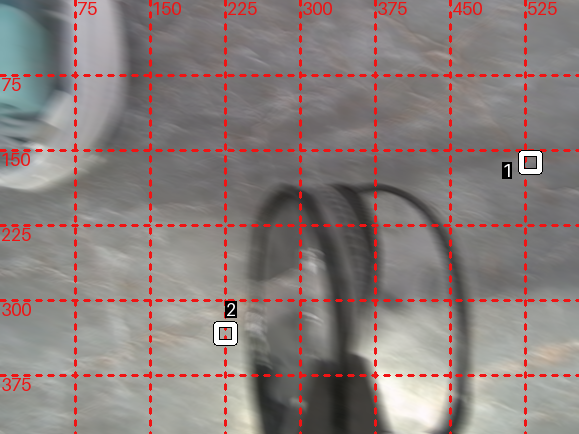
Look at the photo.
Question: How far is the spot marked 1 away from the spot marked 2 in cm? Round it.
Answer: 18

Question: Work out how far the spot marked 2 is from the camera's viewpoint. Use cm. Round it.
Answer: 18

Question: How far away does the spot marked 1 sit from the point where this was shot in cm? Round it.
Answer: 17

